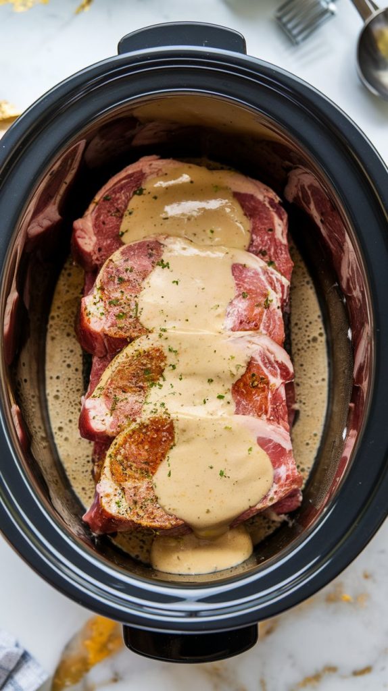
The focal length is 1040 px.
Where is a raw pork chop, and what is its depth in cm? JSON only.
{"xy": [144, 462], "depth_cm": 68.5}
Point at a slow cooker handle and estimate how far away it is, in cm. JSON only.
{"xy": [189, 644], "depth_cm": 64.5}
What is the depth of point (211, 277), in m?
0.697
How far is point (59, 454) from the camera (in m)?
0.749
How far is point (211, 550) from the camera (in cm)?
69.5
